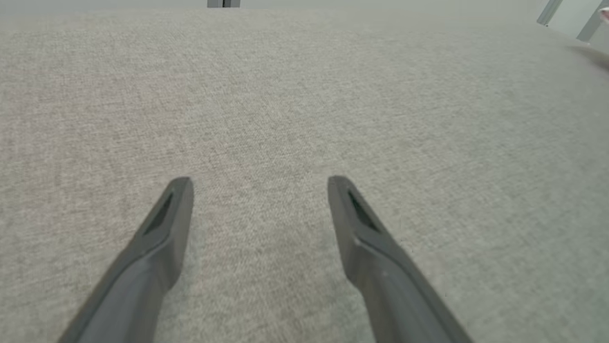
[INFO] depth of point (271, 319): 9.6 cm
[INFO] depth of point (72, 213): 10.3 cm
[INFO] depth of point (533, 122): 22.5 cm
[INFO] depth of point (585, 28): 96.5 cm
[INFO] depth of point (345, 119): 17.6 cm
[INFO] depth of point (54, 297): 8.4 cm
